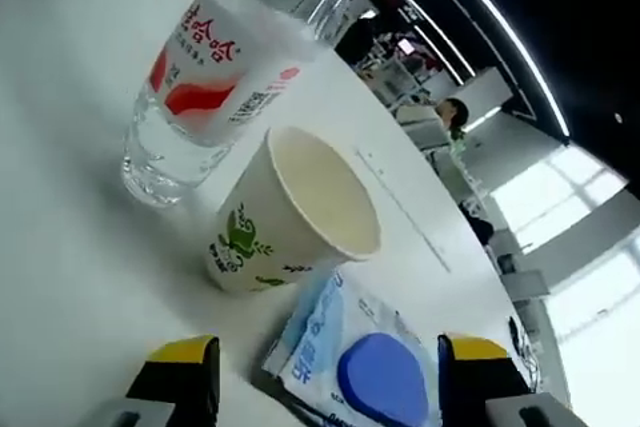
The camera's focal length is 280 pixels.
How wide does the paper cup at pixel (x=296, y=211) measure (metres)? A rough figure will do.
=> Approximately 0.08 metres
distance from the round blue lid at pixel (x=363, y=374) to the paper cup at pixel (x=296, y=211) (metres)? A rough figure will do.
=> Approximately 0.14 metres
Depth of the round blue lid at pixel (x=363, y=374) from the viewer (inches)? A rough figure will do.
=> Approximately 7 inches
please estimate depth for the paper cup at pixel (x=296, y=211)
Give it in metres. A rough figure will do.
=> Approximately 0.10 metres
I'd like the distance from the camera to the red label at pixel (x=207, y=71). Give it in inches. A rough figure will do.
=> Approximately 3 inches
